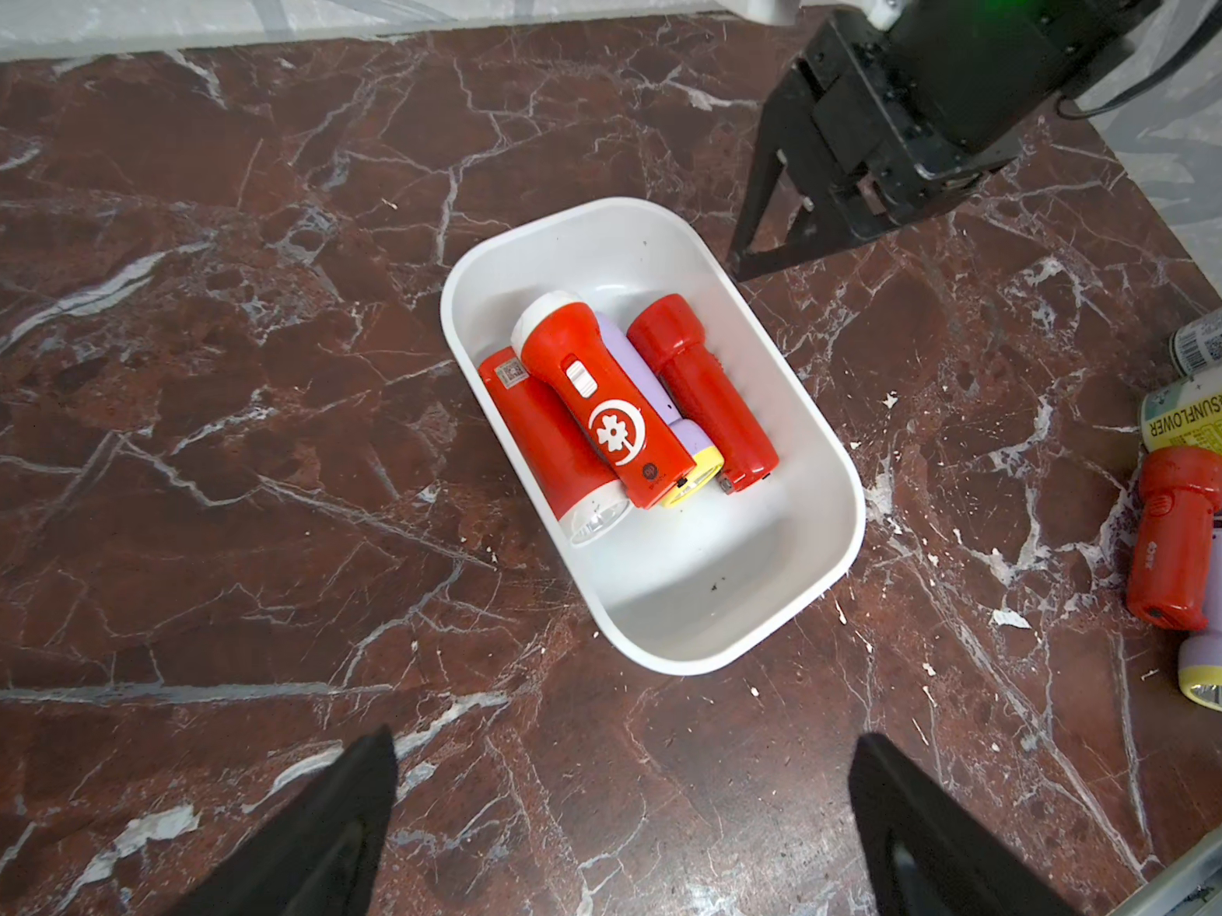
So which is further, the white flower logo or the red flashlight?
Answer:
the red flashlight
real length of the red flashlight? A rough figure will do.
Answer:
13 cm
